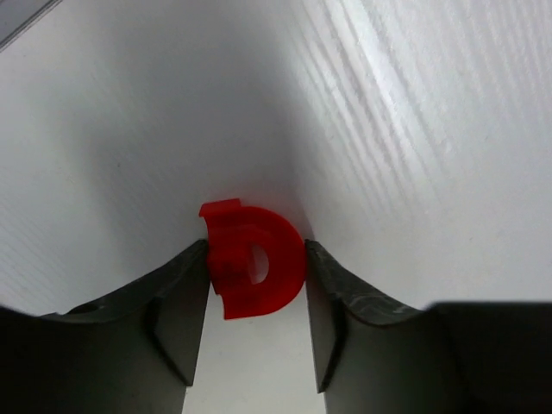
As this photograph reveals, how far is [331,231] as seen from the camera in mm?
147

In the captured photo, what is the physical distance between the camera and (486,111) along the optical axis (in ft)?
0.407

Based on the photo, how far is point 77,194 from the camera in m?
0.141

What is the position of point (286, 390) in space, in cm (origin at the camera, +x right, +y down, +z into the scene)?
(1.0, 10.4, 19.4)

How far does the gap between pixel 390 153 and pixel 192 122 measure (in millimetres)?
77

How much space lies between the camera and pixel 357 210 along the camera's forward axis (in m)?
0.142

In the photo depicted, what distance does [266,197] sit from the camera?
0.460 feet

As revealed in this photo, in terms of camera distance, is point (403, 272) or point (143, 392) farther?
point (403, 272)

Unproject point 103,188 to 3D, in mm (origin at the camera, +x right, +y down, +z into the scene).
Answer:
(-69, -9, 140)

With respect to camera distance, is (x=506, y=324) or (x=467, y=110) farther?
(x=467, y=110)

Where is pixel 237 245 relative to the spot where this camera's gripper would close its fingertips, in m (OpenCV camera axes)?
(-0.008, -0.002, -0.011)

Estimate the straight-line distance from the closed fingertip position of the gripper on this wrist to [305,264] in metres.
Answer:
0.023

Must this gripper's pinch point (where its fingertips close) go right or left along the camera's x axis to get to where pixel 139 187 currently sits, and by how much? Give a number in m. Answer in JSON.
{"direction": "left", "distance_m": 0.048}

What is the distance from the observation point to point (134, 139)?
5.13 inches

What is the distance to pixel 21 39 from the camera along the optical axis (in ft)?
0.379

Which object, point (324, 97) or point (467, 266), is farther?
point (467, 266)

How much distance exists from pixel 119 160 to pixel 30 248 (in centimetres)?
6.5

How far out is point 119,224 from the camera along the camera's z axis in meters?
0.147

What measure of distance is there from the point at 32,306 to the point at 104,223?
6.8cm

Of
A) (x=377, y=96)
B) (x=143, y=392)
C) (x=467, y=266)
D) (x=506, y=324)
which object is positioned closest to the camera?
(x=506, y=324)

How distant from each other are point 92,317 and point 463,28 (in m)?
0.136

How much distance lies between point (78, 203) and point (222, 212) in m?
0.063

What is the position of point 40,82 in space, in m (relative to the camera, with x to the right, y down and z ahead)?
(-0.083, -0.046, 0.121)

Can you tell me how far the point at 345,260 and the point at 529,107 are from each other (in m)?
0.091

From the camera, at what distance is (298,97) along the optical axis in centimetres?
12.3

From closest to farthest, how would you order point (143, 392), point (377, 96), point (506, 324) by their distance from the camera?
point (506, 324) → point (143, 392) → point (377, 96)

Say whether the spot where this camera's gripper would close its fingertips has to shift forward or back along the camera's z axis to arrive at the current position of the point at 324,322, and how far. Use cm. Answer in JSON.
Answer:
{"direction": "back", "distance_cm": 5.6}
